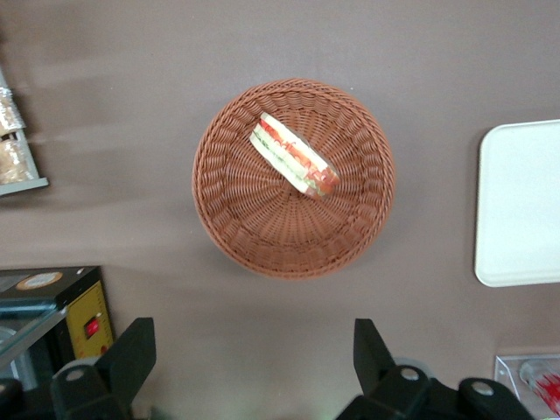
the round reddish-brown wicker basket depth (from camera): 55 cm.
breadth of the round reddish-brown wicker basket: 29 cm.
